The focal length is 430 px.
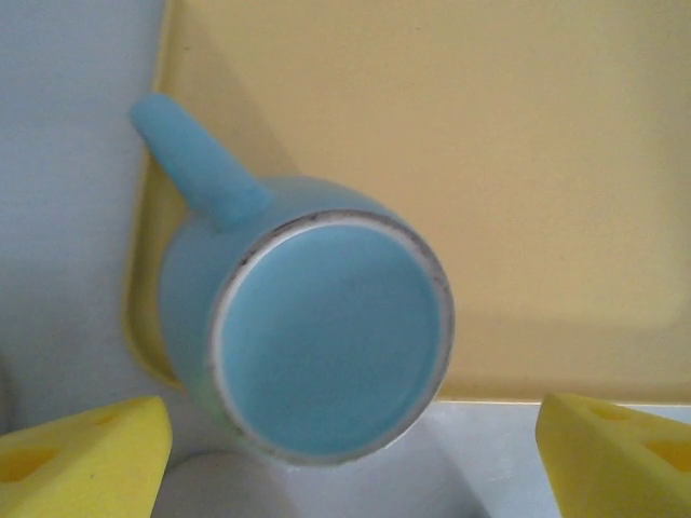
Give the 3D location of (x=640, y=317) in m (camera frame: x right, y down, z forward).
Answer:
(0.192, 0.039, 0.273)

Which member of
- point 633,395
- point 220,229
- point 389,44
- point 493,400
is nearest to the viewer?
point 220,229

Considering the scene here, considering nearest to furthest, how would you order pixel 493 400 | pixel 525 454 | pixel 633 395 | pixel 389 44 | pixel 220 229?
pixel 220 229 → pixel 389 44 → pixel 493 400 → pixel 525 454 → pixel 633 395

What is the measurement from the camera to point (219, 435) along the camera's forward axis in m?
0.189

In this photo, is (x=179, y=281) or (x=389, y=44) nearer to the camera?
(x=179, y=281)

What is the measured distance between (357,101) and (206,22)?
7.0cm

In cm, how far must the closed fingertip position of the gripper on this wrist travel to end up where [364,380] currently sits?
0.8

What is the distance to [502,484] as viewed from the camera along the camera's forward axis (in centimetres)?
25.1

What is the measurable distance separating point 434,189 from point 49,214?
0.167m

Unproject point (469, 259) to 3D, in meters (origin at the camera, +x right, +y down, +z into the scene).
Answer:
(0.065, 0.001, 0.224)

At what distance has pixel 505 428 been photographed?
0.247 metres

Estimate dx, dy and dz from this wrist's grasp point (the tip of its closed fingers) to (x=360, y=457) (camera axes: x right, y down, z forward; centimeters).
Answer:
(0.2, 1.0, 0.1)

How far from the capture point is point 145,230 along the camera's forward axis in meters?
0.167

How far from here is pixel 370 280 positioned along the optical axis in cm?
9.3

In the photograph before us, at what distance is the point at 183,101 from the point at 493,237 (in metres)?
0.165

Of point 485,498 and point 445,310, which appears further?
point 485,498

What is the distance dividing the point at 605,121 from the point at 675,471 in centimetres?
23.9

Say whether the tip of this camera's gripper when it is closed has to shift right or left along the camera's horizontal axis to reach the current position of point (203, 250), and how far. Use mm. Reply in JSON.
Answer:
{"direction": "left", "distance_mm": 34}

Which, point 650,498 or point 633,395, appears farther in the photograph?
point 633,395

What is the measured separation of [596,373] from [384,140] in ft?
0.655

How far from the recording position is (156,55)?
166 mm

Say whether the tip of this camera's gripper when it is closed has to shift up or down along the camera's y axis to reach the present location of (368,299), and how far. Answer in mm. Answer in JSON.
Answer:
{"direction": "up", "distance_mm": 26}

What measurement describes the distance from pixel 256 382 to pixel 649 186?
0.931 feet

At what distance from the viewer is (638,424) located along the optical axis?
0.242ft

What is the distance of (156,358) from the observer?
174mm

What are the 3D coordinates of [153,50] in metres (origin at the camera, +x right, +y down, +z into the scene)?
(-0.076, -0.082, 0.165)

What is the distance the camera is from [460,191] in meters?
0.218
